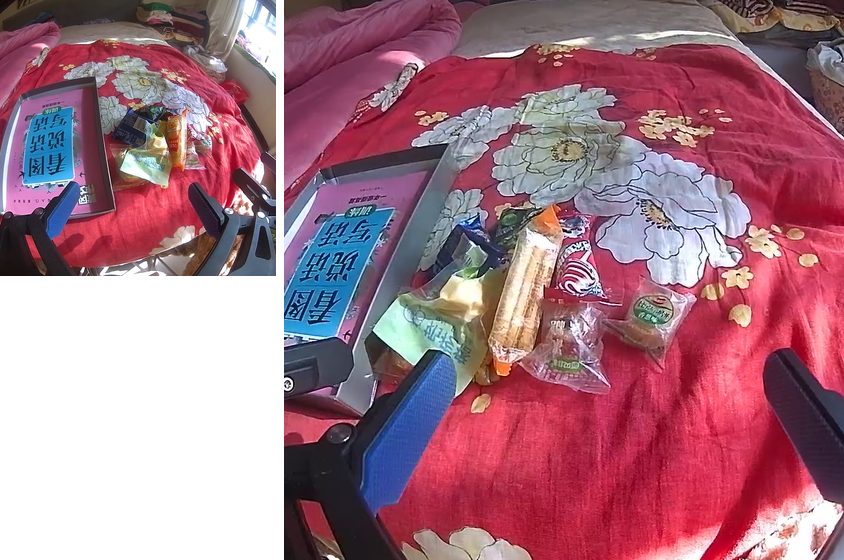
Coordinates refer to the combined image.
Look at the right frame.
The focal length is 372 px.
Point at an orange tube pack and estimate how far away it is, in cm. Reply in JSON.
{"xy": [526, 288], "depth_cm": 21.3}
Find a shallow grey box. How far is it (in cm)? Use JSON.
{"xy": [438, 179], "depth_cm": 34.8}
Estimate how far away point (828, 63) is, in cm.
111.1
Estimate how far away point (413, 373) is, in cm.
9.1
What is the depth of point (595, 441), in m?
0.189
